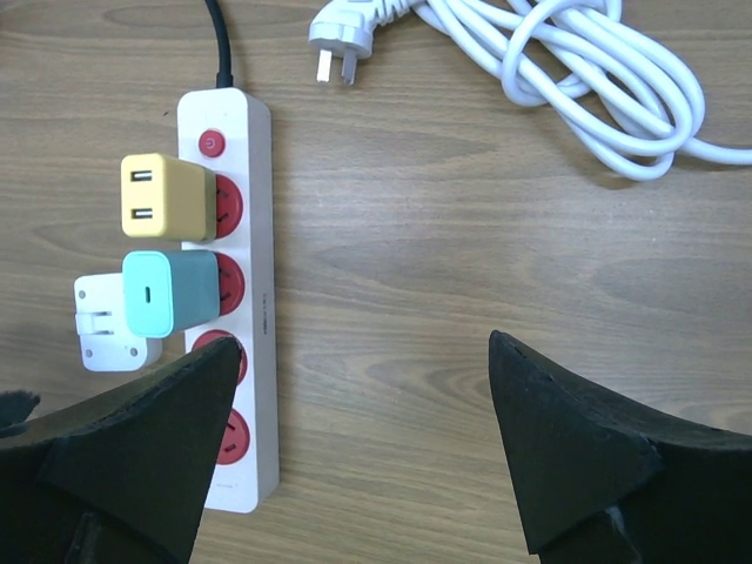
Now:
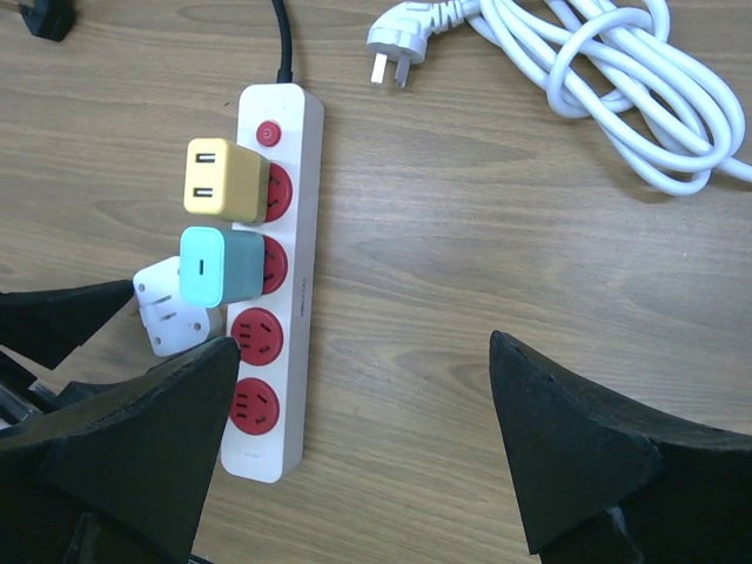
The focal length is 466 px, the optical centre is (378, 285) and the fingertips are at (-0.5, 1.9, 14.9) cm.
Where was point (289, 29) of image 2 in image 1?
[225, 29]
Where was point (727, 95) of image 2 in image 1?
[685, 74]
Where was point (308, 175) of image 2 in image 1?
[258, 185]
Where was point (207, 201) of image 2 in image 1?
[147, 223]
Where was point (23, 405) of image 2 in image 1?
out of view
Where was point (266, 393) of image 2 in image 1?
[233, 419]
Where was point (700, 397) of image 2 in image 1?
[680, 384]
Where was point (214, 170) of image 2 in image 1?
[152, 189]
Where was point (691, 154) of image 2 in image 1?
[653, 137]
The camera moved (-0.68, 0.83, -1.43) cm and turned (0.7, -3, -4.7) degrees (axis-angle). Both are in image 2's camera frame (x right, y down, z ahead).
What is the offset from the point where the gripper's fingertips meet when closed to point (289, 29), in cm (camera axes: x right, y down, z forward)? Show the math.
Same point in image 1: (225, 29)
Lens distortion: small
Corrected for the turn = (225, 29) rotated by (-0.7, 3, 4.7) degrees = (273, 30)
Shift in x = 273 - 289 = -16 px
Pixels from centre = 273 - 378 = -105 px
Depth = (focal length * move right - pixels from centre * move ahead) / shift = (466 * (-0.68) - (-105) * (-1.43)) / (-16) = (-316.88 - 150.15) / (-16) = -467.03 / (-16) = 29.2 cm
Right of the camera: about -5.6 cm
Down from the camera: about -16.2 cm
Offset = (right, down, depth) - fingertips = (-5.6, -16.2, 29.2) - (-0.5, 1.9, 14.9) = (-5.1, -18.1, 14.3) cm
Between the fingers? no
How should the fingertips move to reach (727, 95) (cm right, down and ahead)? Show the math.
Same point in image 1: (685, 74)
Lens distortion: small
Corrected for the turn = (685, 74) rotated by (-0.7, 3, 4.7) degrees = (736, 101)
Shift in x = 736 - 727 = 9 px, too small to triangulate
Estimated depth: about 21.6 cm
Right of the camera: about 16.5 cm
Down from the camera: about -8.9 cm
Offset = (right, down, depth) - fingertips = (16.5, -8.9, 21.6) - (-0.5, 1.9, 14.9) = (17.0, -10.8, 6.7) cm
Between the fingers? no
